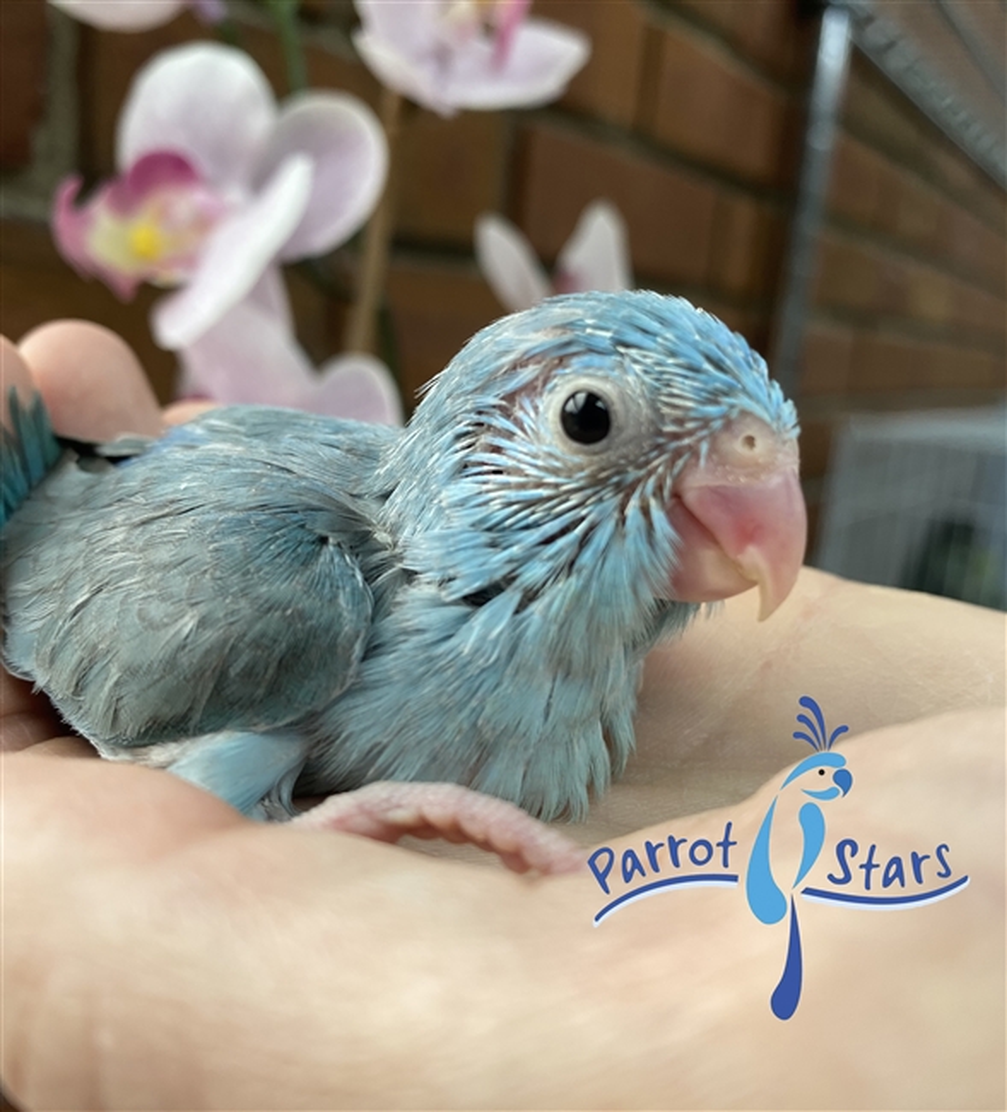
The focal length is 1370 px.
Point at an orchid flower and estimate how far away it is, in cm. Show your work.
Pixel: (221, 187)
Endpoints: (70, 262), (371, 112)
Span in pixels = √((371 − 70)² + (262 − 112)²) = 336 px
True span ≈ 7.0 cm
Depth = focal length × true span ÷ span in pixels = 1370 × 7.0 ÷ 336 = 28.5 cm
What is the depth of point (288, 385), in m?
0.30
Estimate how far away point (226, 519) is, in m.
0.21
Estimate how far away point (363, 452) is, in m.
0.24
